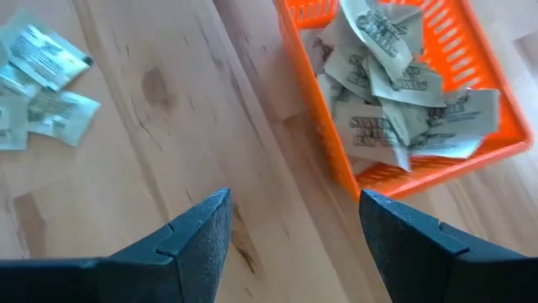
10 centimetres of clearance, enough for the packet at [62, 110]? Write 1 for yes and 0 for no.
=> 1
